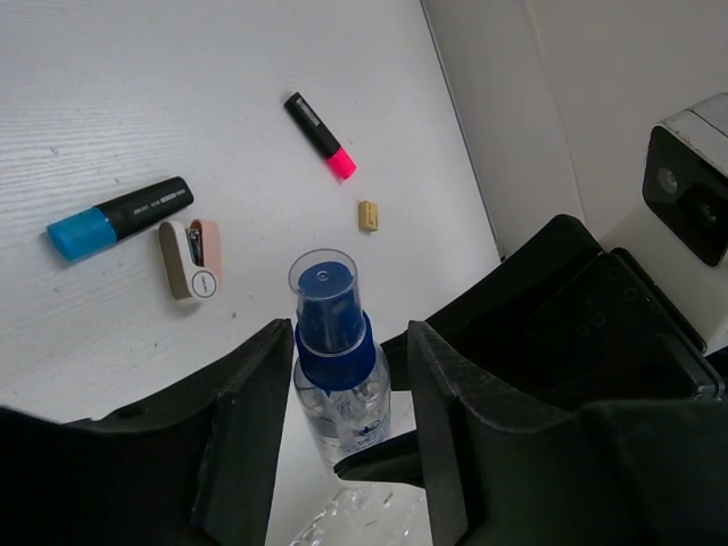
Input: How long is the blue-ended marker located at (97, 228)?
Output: 0.103 m
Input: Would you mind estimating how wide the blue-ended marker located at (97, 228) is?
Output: 0.026 m
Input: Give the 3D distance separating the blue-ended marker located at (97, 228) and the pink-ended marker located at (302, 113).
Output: 0.248 m
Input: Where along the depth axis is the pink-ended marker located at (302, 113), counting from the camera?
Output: 0.463 m
